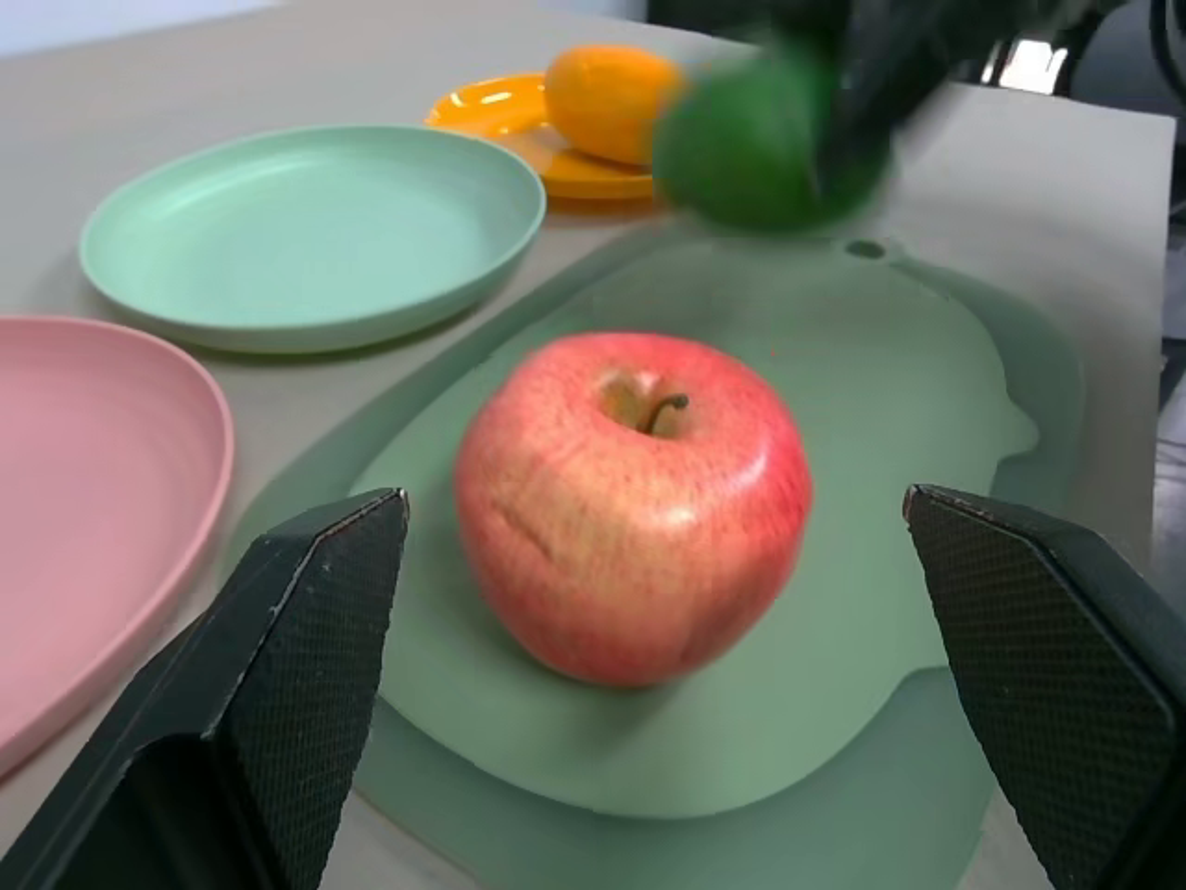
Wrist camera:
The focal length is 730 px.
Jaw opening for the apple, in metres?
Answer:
approximately 0.078 meters
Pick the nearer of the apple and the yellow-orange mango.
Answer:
the apple
